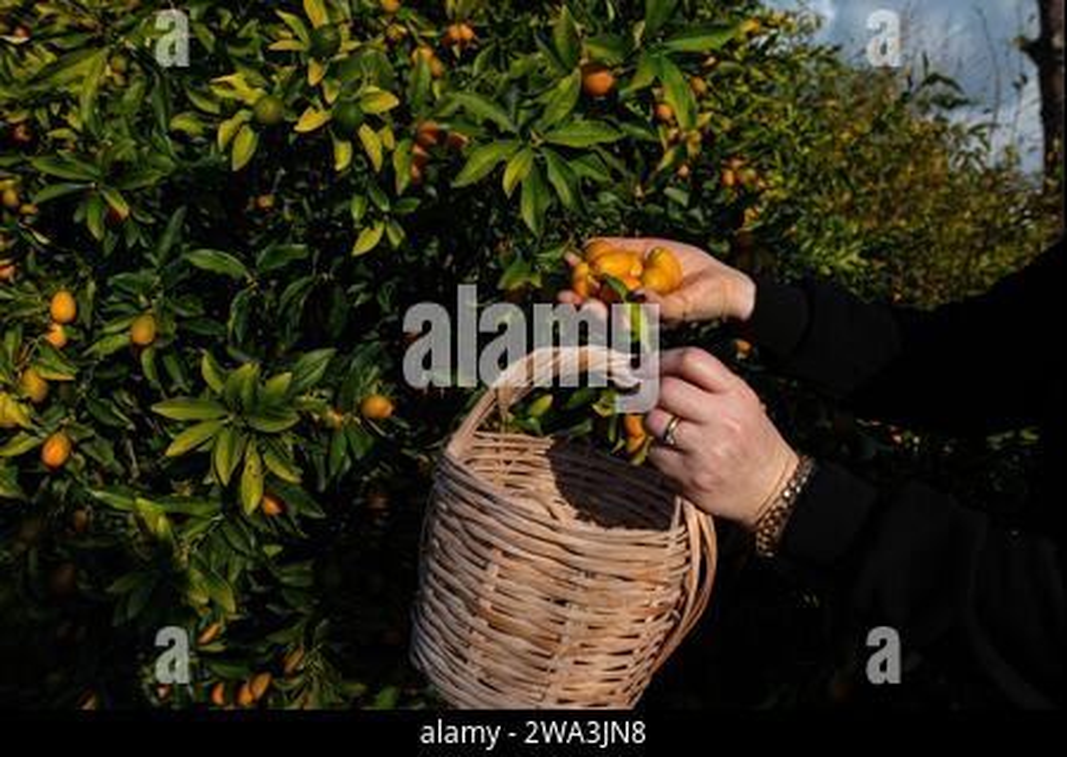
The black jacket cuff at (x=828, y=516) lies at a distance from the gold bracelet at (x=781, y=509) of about 3.2 cm.
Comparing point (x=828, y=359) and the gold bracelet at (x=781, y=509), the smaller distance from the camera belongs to the gold bracelet at (x=781, y=509).
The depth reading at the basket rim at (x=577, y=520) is 139.6 cm.
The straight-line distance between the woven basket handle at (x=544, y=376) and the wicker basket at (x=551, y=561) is 15.7 cm.
